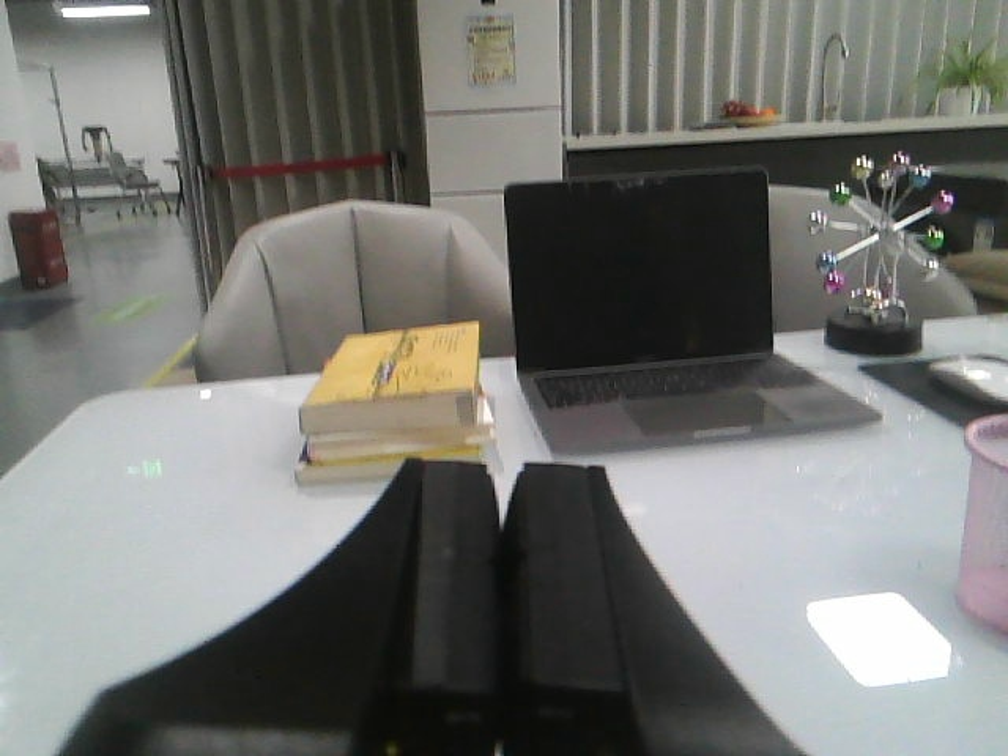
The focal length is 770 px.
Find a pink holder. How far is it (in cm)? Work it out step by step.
Pixel: (982, 591)
Edges: (982, 418), (982, 619)
Span in the image = 619 − 418 = 201 px
Actual span ≈ 11.0 cm
Distance = focal length × actual span / span in the image = 770 × 11.0 / 201 = 42.1 cm
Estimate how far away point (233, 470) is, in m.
0.67
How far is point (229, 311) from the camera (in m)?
1.07
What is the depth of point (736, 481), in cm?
60.4
